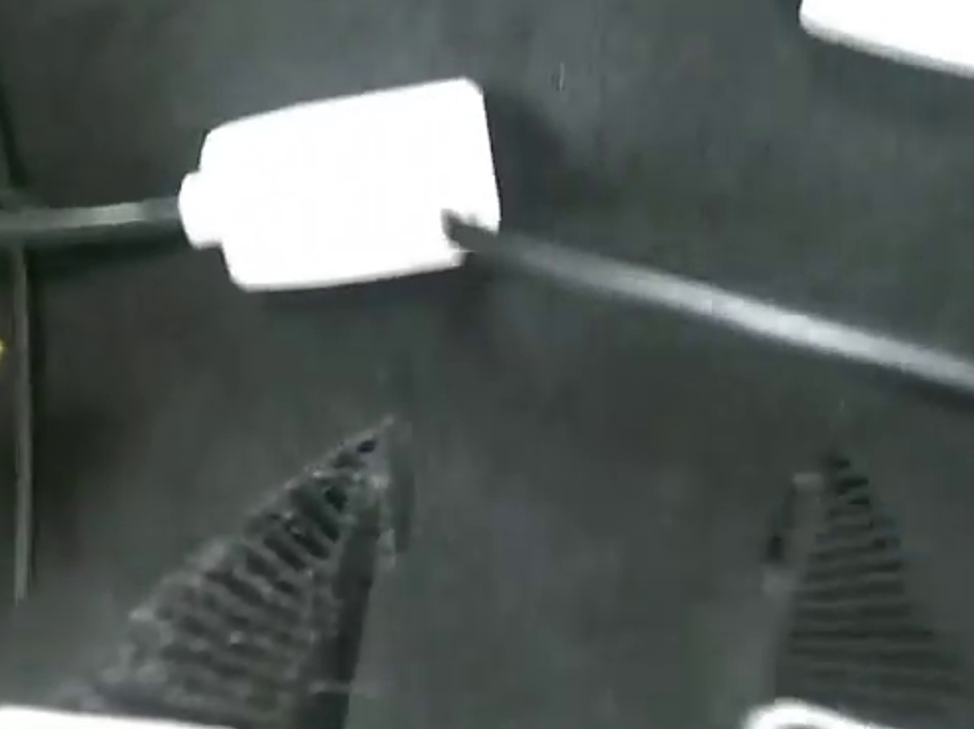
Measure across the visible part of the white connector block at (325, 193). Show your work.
True size ≈ 5.5 cm
Edges: (181, 216), (493, 167)
Size in pixels = sqrt((493 - 181)^2 + (216 - 167)^2) = 316 px
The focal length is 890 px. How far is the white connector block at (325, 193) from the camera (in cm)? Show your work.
Distance from the camera = focal length * true size / size in pixels = 890 * 5.5 / 316 = 15.5 cm
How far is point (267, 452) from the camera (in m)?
0.190
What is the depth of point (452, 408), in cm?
18.8
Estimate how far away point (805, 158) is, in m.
0.172
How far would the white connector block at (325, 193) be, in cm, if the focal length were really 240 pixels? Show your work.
Distance from the camera = focal length * true size / size in pixels = 240 * 5.5 / 316 = 4.2 cm
